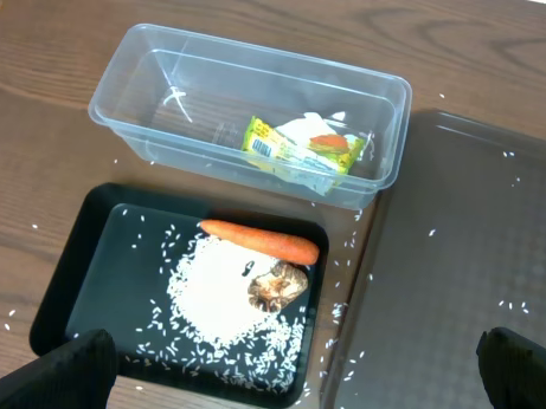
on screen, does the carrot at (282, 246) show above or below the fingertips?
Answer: Above.
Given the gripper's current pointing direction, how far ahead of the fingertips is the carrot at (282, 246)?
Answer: 28.4 cm.
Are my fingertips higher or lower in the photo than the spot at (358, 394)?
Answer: Higher.
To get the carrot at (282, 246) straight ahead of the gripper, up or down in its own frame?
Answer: Down.
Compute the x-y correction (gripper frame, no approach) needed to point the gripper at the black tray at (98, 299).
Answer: Left: 21.8 cm / down: 19.5 cm.
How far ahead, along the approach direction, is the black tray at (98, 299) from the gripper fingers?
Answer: 26.0 cm.
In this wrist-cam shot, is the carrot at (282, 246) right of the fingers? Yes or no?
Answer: No.
